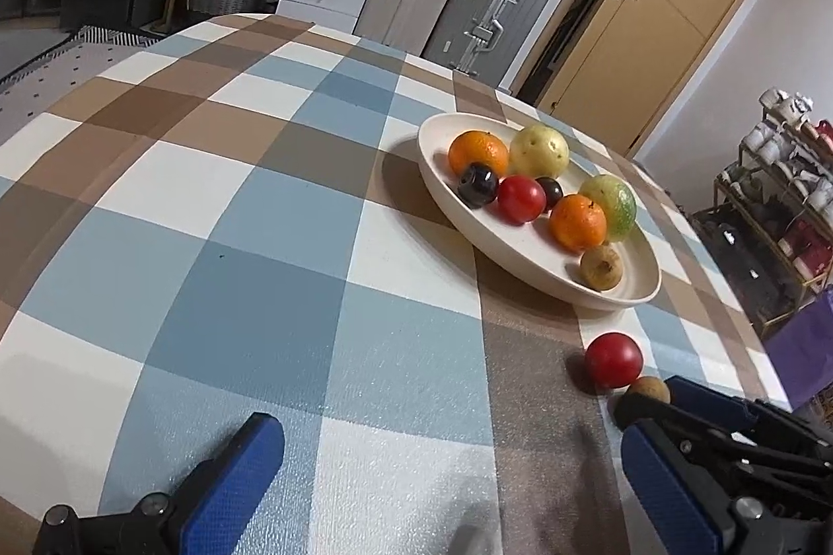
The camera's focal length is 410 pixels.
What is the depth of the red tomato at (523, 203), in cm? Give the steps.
Actual size: about 3.1 cm
Opposite edges: (514, 175), (529, 221)
Apparent size = sqrt((529 - 514)^2 + (221 - 175)^2) = 48 px
Distance from the camera = focal length * actual size / apparent size = 410 * 3.1 / 48 = 26.5 cm
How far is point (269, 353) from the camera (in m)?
0.134
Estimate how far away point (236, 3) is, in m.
1.157
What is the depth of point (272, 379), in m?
0.129
